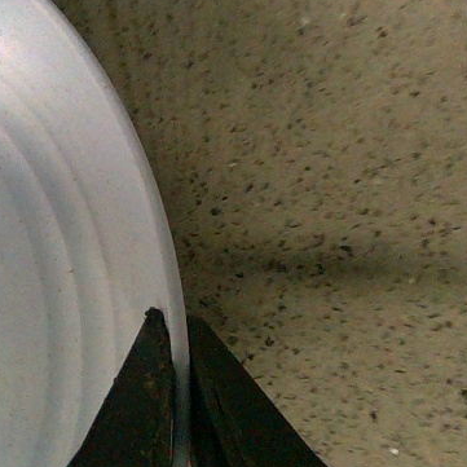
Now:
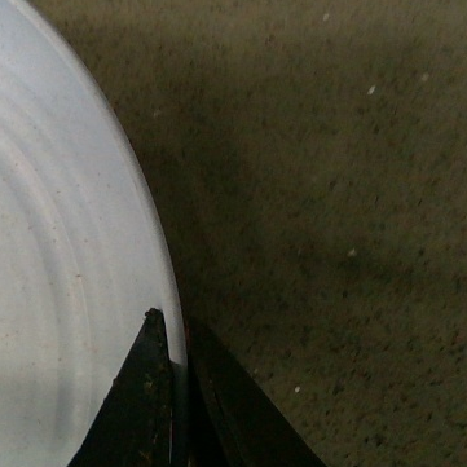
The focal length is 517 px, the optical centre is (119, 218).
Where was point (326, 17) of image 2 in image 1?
out of view
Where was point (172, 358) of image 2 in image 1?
on the gripper
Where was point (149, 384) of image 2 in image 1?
on the gripper
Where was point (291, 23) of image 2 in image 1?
out of view
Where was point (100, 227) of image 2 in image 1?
moved
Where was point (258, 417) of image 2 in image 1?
on the gripper
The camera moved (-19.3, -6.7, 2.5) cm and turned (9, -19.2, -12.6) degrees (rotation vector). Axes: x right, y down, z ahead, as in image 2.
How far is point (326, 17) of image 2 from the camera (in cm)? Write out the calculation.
In image 1: out of view, so can't triangulate
Depth ≈ 25.8 cm
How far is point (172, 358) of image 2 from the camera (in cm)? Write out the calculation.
In image 1: it moves with the camera, so can't triangulate
Depth ≈ 9.2 cm
